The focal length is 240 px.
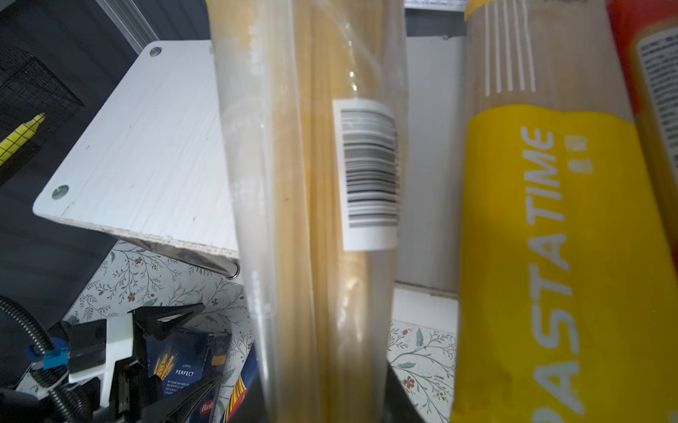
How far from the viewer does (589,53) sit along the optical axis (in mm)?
152

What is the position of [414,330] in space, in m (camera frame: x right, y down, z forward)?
(0.128, 0.191, 0.429)

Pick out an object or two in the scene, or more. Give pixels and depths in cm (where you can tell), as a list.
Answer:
- red-and-clear bag (654, 108)
- held bag (330, 221)
- Pastatime bag (537, 240): 10.8 cm

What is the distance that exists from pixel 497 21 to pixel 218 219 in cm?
23.1

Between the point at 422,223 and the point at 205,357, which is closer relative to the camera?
the point at 422,223

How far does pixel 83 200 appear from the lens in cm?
17.8

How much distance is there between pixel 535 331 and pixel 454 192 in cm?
7.7

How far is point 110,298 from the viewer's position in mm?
507

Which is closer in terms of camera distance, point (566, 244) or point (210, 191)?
point (566, 244)

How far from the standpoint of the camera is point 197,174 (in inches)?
6.98

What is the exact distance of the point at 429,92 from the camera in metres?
0.186

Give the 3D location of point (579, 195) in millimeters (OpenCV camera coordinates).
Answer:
(109, -7, 116)

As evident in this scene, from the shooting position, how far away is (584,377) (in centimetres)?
8.9

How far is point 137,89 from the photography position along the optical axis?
0.227 meters

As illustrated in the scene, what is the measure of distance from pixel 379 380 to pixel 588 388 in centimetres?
8.0

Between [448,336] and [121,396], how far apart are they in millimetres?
449

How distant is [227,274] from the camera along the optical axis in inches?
16.55

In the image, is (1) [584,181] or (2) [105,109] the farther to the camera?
(2) [105,109]
